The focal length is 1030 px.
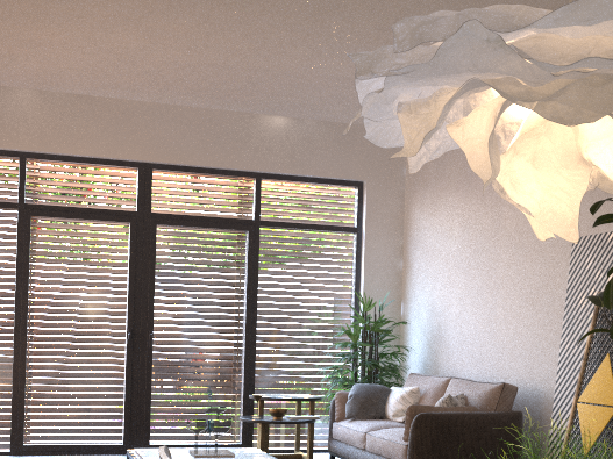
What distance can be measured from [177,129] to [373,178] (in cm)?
210

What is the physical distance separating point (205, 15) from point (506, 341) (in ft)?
11.5

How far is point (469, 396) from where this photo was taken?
8055 mm

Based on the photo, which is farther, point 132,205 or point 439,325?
point 132,205

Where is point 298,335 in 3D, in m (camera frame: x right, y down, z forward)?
(-0.09, 1.12, 10.91)

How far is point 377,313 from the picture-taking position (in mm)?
10977

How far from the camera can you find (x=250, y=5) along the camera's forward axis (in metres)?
7.14

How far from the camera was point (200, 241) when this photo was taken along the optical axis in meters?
10.8

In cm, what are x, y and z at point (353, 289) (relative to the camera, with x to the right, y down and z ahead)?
(50, 65, 1110)

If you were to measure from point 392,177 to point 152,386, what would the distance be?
3341mm

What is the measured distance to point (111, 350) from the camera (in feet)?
34.2

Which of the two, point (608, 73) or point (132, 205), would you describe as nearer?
point (608, 73)

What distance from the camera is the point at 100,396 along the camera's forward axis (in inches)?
408

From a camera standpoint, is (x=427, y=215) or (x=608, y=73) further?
(x=427, y=215)

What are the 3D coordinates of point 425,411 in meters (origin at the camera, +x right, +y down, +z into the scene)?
(0.89, 1.37, 7.62)

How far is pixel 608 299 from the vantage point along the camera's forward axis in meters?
5.81

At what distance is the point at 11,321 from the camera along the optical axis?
33.5 ft

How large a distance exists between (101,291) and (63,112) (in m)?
1.75

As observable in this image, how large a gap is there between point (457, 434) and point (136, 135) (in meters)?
4.76

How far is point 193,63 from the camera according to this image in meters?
8.72

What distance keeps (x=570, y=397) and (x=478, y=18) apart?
5.51 metres

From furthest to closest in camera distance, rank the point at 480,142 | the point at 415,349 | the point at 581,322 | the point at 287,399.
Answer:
the point at 415,349 > the point at 287,399 > the point at 581,322 > the point at 480,142

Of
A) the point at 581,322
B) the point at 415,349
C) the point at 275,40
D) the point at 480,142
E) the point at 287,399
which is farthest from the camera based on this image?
the point at 415,349
